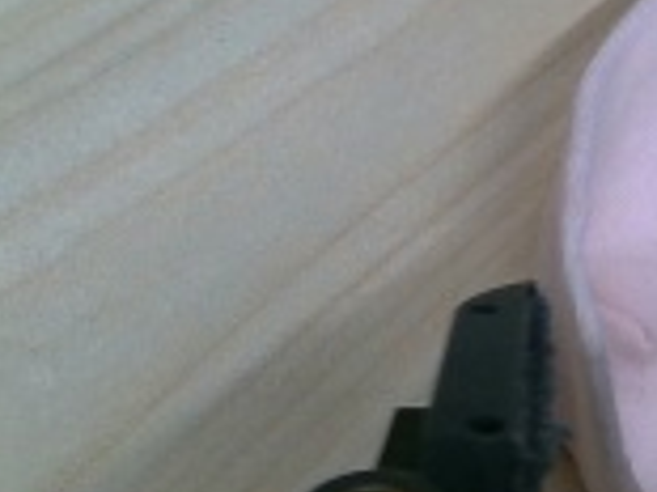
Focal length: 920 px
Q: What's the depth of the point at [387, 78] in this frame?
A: Looks like 143 millimeters.
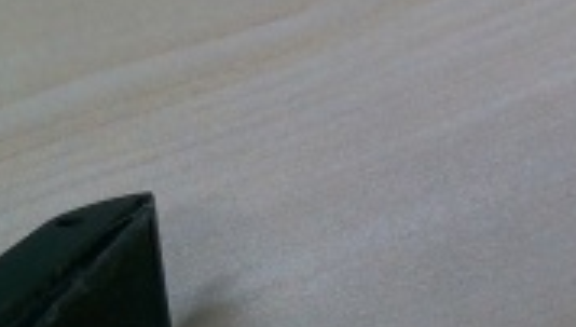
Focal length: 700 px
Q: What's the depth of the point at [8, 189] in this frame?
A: Looks like 125 millimeters.
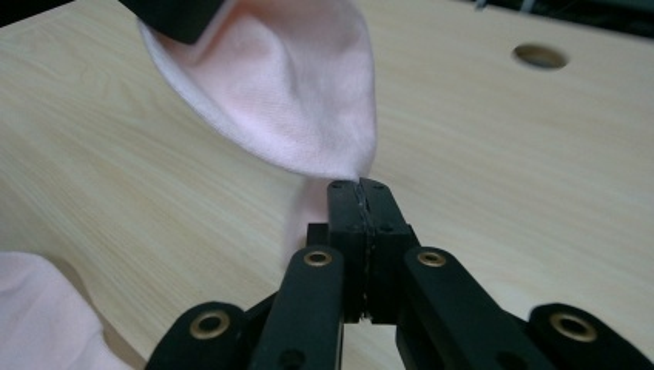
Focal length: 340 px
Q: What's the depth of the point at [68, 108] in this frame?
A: Looks like 303 millimeters.
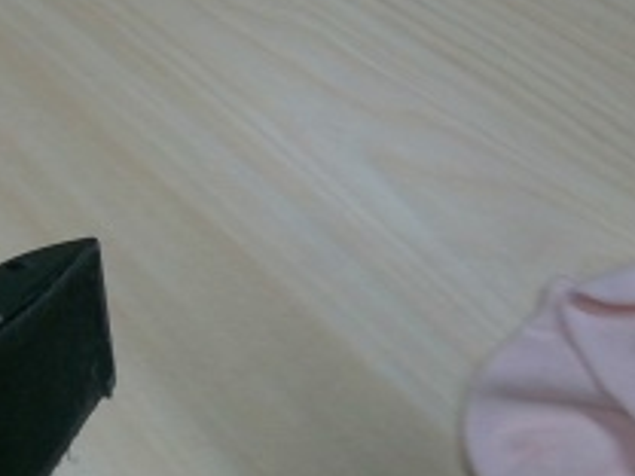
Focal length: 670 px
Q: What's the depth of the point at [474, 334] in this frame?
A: Looks like 192 millimeters.
